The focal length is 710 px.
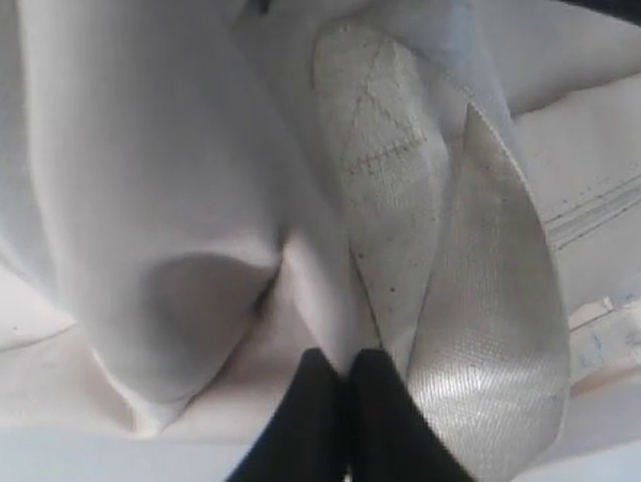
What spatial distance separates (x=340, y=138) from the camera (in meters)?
0.191

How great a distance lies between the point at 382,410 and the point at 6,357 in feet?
0.446

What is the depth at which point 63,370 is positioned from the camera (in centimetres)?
19.2

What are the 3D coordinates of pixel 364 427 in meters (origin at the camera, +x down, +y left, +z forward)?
(0.024, -0.006, 0.092)

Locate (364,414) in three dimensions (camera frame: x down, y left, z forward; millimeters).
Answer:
(23, -6, 95)

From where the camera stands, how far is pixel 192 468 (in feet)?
0.767

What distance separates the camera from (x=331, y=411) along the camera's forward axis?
9.6 cm

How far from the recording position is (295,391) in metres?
0.101

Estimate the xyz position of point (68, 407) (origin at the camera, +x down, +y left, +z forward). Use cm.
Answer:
(4.4, 6.7, 19.4)

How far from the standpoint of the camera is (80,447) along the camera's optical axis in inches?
8.48

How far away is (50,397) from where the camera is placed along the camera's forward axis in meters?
0.194

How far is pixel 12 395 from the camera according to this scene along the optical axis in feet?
0.634

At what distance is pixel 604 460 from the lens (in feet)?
1.058
